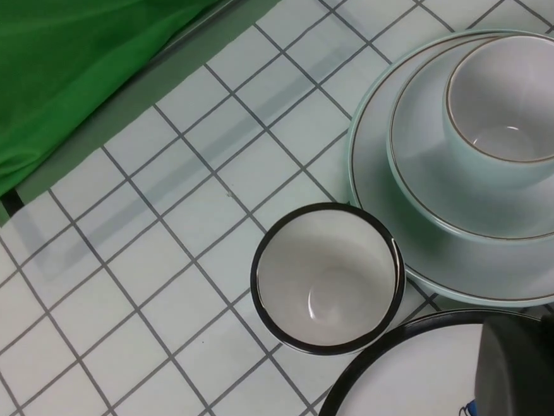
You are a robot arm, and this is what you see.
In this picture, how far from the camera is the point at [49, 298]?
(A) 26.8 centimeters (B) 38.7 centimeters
(B) 38.7 centimeters
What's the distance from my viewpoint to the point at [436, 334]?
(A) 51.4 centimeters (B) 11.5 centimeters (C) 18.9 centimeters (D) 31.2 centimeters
(D) 31.2 centimeters
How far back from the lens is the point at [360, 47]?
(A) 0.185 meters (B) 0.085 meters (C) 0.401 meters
(C) 0.401 meters
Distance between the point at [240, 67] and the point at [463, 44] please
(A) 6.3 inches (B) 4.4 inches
(A) 6.3 inches
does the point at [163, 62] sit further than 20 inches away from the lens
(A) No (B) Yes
(A) No
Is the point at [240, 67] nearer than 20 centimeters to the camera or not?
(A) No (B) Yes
(A) No
